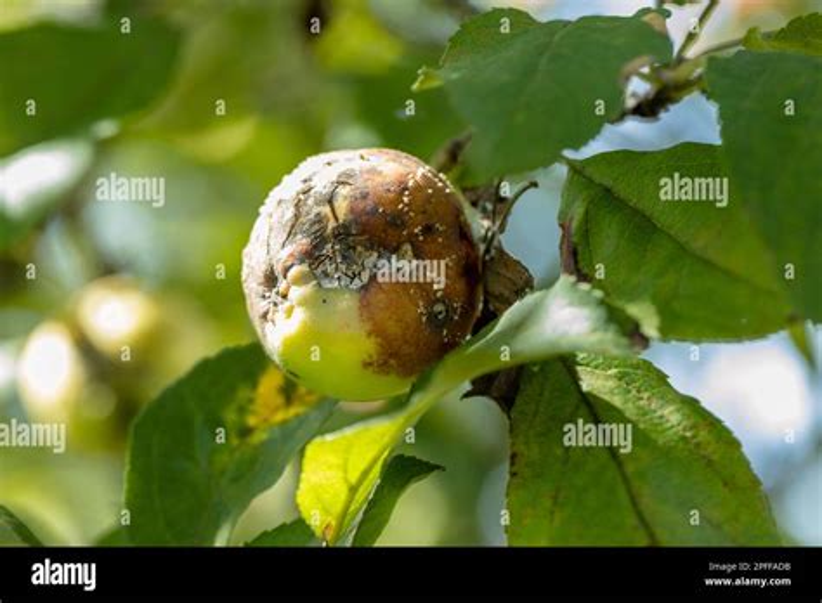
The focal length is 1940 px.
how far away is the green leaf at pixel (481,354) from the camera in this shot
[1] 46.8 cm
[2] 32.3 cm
[1] 46.8 cm
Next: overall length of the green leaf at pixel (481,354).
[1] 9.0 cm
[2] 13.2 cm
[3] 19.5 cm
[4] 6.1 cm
[1] 9.0 cm
